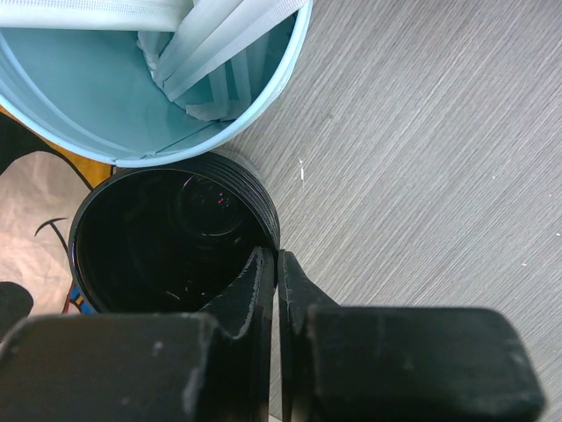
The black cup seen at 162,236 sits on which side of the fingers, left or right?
left
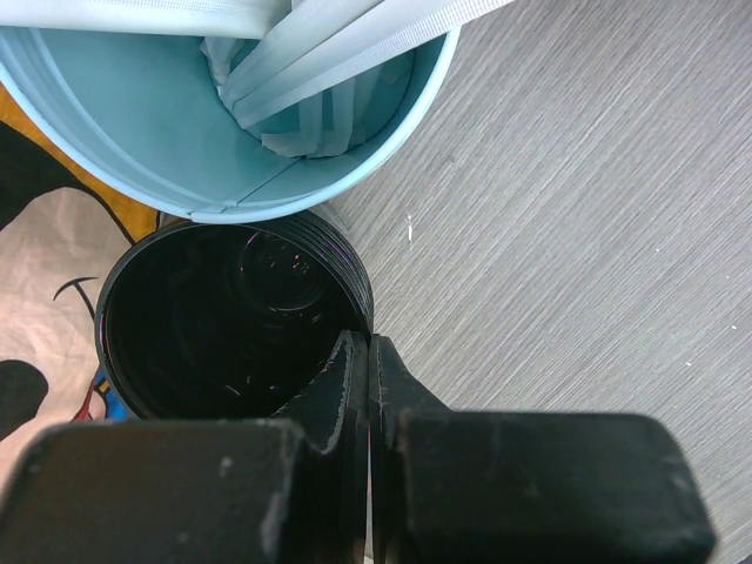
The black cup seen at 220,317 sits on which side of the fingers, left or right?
left
